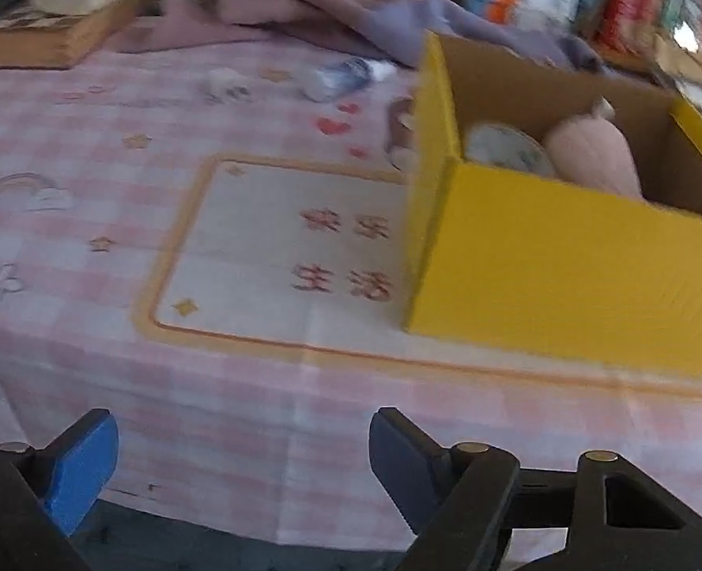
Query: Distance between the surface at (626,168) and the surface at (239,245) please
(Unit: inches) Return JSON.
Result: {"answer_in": 11.8}
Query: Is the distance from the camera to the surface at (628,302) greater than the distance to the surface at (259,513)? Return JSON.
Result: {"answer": false}
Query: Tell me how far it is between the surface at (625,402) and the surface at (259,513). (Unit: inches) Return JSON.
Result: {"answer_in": 10.4}
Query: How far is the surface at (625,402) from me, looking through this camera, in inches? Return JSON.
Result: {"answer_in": 13.3}
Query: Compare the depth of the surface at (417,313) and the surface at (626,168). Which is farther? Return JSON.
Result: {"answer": "surface at (626,168)"}
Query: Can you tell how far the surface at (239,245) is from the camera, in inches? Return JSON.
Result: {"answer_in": 15.4}
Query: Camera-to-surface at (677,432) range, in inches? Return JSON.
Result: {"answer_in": 12.9}
